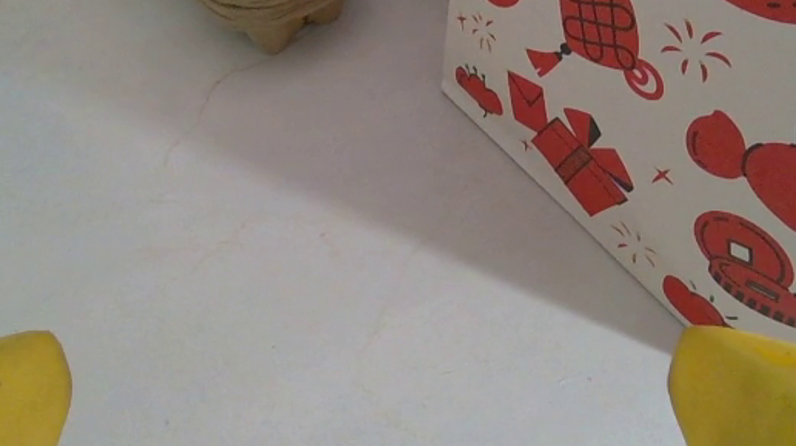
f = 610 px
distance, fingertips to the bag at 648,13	15.7 cm
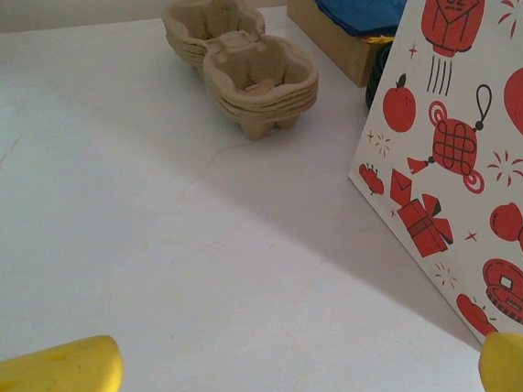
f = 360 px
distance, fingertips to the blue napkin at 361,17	44.3 cm
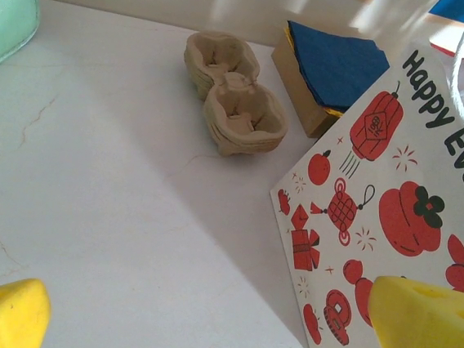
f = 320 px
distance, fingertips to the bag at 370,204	24.0 cm
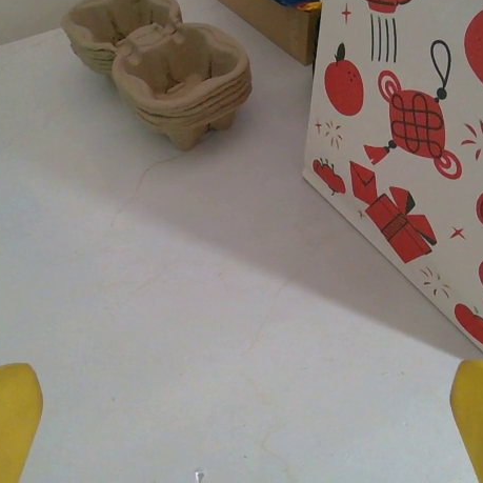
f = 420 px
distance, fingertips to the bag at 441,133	16.7 cm
